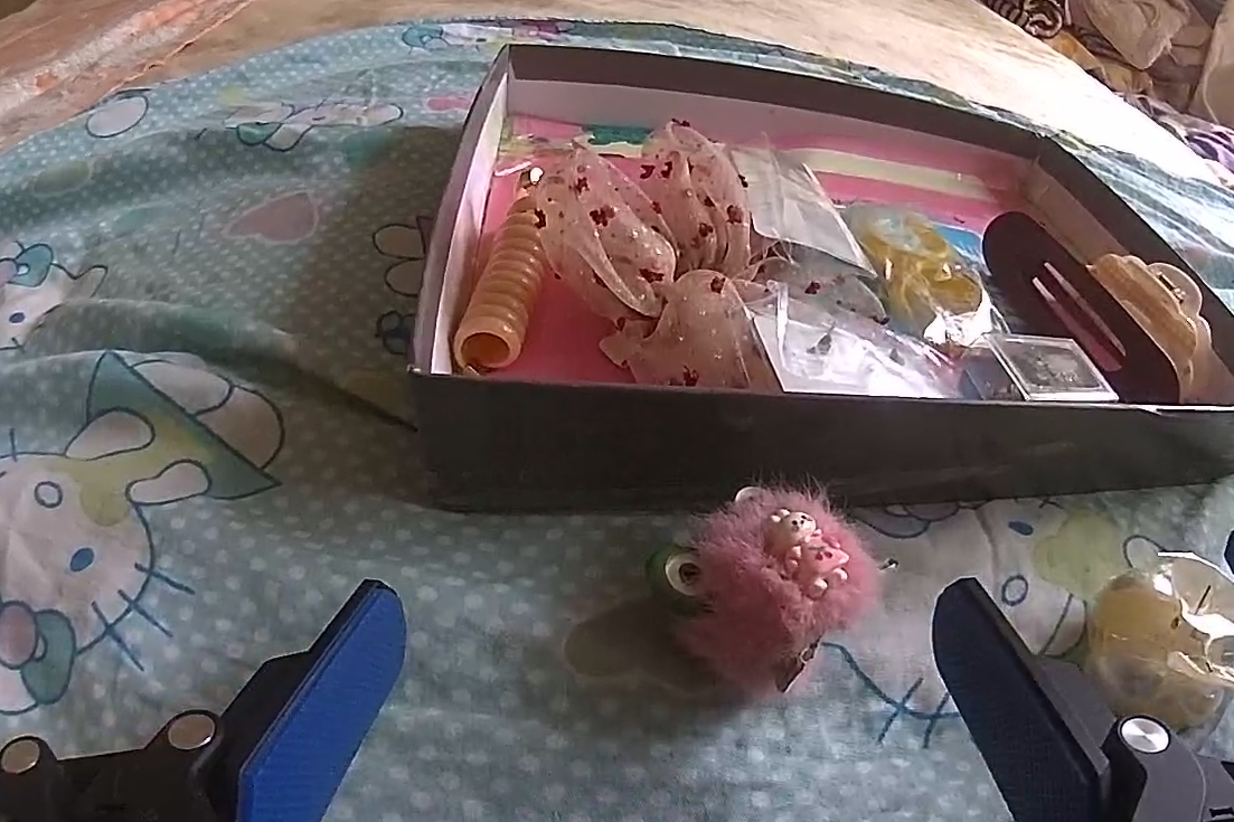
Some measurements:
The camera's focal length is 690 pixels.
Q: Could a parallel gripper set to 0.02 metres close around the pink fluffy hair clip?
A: No.
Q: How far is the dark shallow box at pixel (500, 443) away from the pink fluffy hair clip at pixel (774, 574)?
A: approx 0.059 metres
